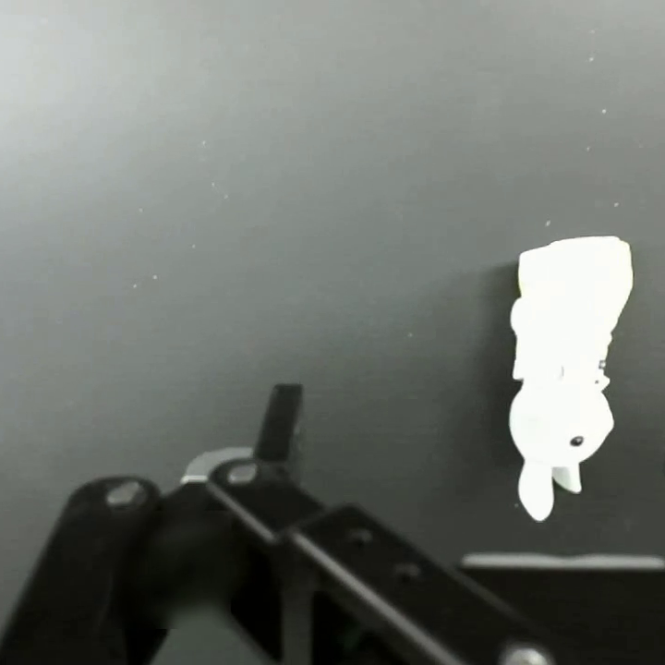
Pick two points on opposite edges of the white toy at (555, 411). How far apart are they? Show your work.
Physical size ≈ 10.1 cm
Endpoints: (541, 519), (580, 238)
Size in pixels = sqrt((580 - 541)^2 + (519 - 238)^2) = 284 px
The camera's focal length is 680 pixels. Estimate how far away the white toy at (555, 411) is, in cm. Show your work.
Depth = focal length * physical size / size in pixels = 680 * 10.1 / 284 = 24.2 cm
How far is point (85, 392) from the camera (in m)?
0.262
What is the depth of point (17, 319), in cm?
25.7
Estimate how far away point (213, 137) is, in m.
0.240
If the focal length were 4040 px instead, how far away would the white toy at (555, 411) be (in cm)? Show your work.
Depth = focal length * physical size / size in pixels = 4040 * 10.1 / 284 = 143.7 cm
